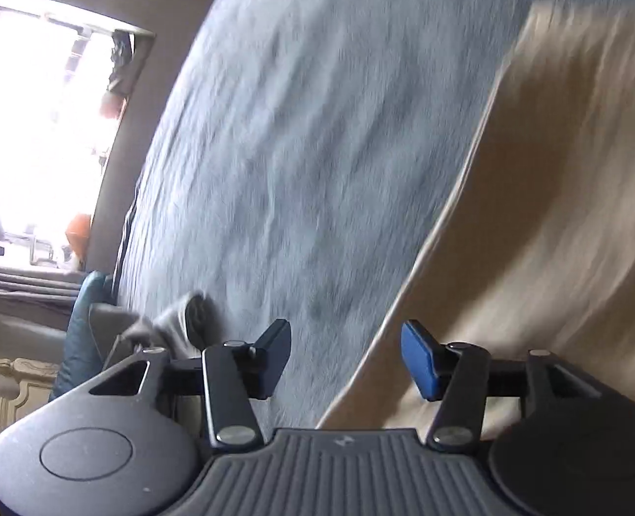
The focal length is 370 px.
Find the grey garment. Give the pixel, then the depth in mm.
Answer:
[314,134], 313 mm

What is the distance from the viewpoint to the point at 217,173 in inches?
20.08

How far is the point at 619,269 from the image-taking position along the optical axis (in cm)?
9.6

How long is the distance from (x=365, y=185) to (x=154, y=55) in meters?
2.036

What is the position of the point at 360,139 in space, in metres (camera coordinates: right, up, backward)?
(0.031, 0.087, -0.260)

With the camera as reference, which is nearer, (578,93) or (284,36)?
(578,93)

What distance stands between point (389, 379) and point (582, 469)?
0.123 meters

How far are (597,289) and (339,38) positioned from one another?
0.326 meters

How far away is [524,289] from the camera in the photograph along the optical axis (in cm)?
13.0

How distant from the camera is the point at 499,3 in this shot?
6.75 inches

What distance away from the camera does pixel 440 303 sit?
0.155 metres

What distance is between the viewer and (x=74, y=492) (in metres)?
0.041

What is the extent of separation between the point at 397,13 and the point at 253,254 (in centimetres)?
26.4

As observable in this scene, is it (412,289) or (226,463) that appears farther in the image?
(412,289)

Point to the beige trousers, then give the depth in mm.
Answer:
[584, 233], 112 mm

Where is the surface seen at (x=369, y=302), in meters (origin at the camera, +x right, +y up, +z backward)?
(0.032, -0.027, -0.220)

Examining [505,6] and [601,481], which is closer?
[601,481]

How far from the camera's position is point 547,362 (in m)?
0.079

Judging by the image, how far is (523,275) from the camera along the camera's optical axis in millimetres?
132
